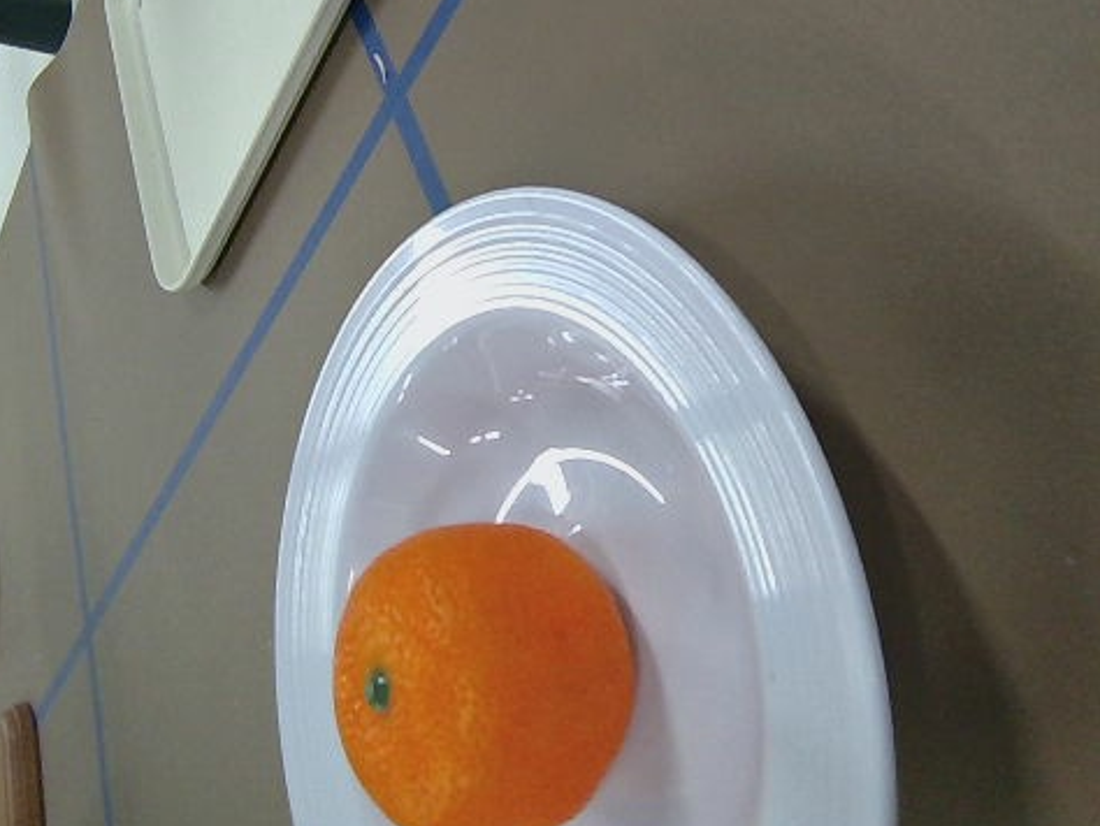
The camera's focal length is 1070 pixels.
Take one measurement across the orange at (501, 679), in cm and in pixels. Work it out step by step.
Physical span ≈ 7.0 cm
Endpoints: (335, 679), (634, 679)
Span in pixels = 634 - 335 = 299 px
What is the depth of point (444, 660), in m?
0.226
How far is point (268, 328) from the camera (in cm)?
44.9
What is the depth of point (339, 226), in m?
0.405
